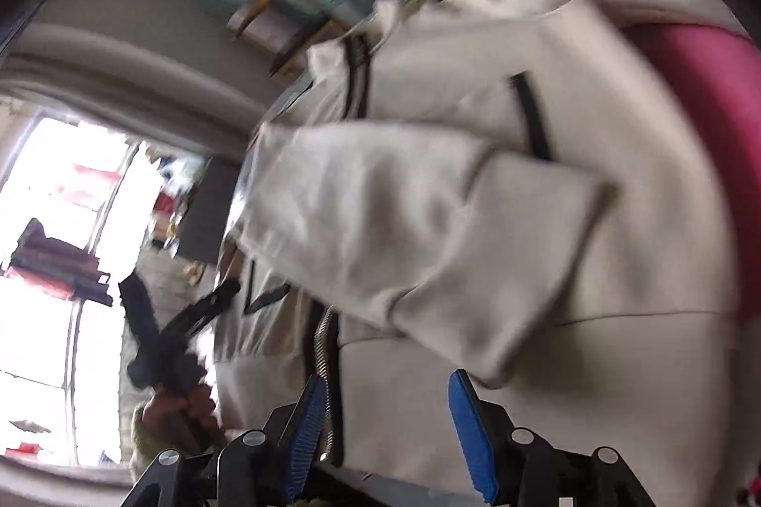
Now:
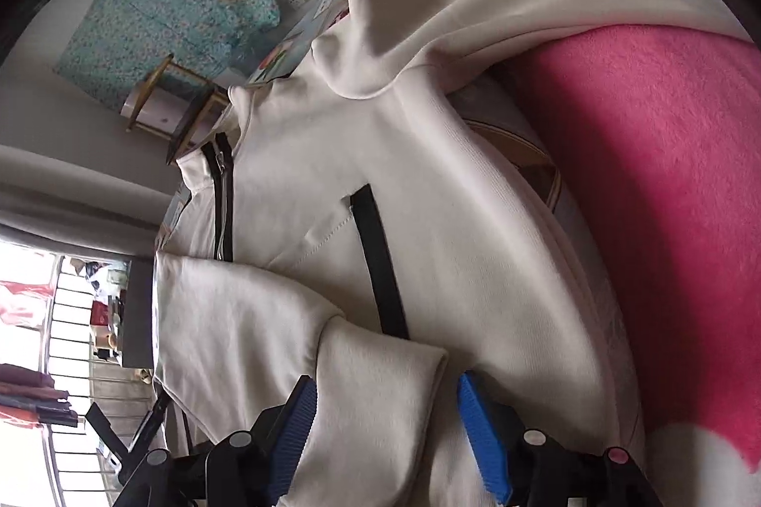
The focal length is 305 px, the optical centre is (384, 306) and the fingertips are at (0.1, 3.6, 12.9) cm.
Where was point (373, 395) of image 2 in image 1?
[534, 207]
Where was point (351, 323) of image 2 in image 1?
[518, 151]
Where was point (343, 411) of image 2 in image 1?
[494, 225]
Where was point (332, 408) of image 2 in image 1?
[480, 223]
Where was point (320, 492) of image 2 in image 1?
[454, 308]
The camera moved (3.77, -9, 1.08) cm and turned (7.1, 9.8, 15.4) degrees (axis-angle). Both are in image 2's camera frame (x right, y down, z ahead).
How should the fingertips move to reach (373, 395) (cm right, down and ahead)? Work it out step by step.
In image 1: (534, 207)
Lens distortion: too large to triangulate
Depth ~ 14.4 cm
Right of the camera = (x - centre x) * depth / focal length = (373 - 384) * 14.4 / 305 = -0.5 cm
Down from the camera = (y - centre y) * depth / focal length = (395 - 306) * 14.4 / 305 = 4.2 cm
From the fingertips = (right, down, depth) - fingertips = (-0.5, 4.2, 14.4) - (0.1, 3.6, 12.9) = (-0.6, 0.6, 1.5) cm
Is that point where the fingertips would close? maybe
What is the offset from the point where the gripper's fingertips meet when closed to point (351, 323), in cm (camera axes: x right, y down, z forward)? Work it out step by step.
In image 1: (518, 151)
Lens distortion: too large to triangulate
Depth ~ 16.9 cm
Right of the camera = (x - centre x) * depth / focal length = (351 - 384) * 16.9 / 305 = -1.8 cm
Down from the camera = (y - centre y) * depth / focal length = (323 - 306) * 16.9 / 305 = 0.9 cm
From the fingertips = (right, down, depth) - fingertips = (-1.8, 0.9, 16.9) - (0.1, 3.6, 12.9) = (-1.9, -2.7, 4.0) cm
Is that point where the fingertips would close? no
